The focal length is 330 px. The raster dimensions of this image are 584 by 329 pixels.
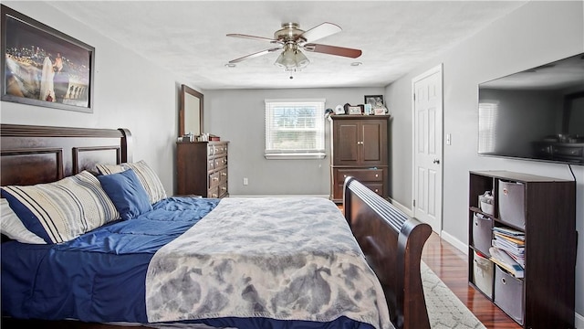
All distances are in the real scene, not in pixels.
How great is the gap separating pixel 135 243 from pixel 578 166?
8.79ft

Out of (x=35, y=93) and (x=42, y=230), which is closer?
(x=42, y=230)

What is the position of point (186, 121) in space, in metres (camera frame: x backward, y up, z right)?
(-5.47, 0.71, -1.73)

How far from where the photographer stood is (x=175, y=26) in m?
3.00

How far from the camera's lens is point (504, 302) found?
7.61 feet

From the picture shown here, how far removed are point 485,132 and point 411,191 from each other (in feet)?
7.36

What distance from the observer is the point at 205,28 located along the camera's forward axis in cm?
307

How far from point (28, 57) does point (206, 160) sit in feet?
8.82

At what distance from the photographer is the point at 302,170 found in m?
6.50

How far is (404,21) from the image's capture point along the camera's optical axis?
9.57ft

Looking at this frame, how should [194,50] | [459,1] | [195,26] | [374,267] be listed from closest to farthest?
[374,267]
[459,1]
[195,26]
[194,50]

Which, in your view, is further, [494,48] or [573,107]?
[494,48]

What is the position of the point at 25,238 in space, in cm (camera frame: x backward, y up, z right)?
(-179, -40, -143)

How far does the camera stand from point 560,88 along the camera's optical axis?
2123 millimetres

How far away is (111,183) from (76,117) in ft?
2.57

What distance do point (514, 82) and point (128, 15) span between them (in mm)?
3114

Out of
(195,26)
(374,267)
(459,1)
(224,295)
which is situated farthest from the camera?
(195,26)

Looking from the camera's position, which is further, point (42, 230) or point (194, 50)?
point (194, 50)

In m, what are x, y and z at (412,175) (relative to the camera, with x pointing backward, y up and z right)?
(-4.98, -0.17, 1.81)

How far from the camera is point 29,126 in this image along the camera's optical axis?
2.23 meters

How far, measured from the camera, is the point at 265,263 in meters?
1.61

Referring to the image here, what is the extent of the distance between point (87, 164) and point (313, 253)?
223 cm

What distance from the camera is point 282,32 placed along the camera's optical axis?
284cm
